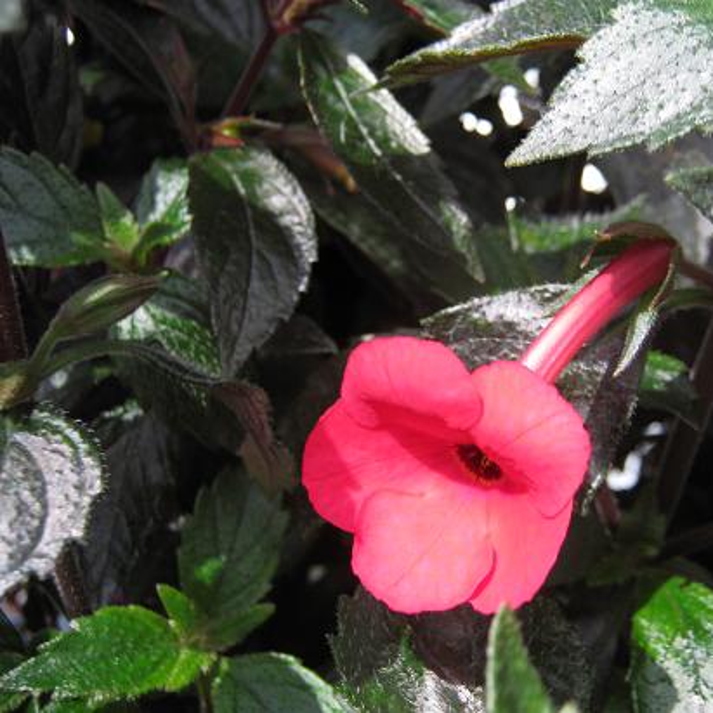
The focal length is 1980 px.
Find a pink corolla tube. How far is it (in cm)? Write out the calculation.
Pixel: (464, 455)
Edges: (356, 573), (658, 240)
Apparent size = √((658 - 356)² + (573 - 240)²) = 450 px
Real size ≈ 4.4 cm
Distance from the camera = focal length × real size / apparent size = 1980 × 4.4 / 450 = 19.4 cm
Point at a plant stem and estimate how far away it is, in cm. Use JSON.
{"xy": [706, 389], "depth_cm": 23.6}
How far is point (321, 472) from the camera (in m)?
0.196
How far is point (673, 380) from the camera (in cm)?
22.8
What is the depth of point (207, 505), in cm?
23.2
